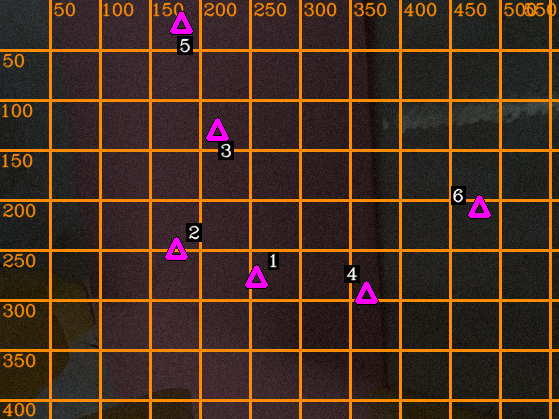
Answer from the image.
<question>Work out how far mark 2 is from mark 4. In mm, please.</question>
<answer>~52 mm</answer>
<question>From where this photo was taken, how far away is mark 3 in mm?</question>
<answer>It's about 103 mm away.</answer>
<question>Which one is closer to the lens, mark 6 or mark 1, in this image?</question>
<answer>Mark 6 is nearer.</answer>
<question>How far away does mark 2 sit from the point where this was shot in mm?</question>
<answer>Estimated at 121 mm.</answer>
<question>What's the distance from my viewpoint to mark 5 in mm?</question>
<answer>Approximately 103 mm.</answer>
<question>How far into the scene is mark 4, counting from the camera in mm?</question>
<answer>The camera is 89 mm from mark 4.</answer>
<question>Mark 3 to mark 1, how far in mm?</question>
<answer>Roughly 32 mm.</answer>
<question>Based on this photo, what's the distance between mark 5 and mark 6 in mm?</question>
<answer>About 69 mm apart.</answer>
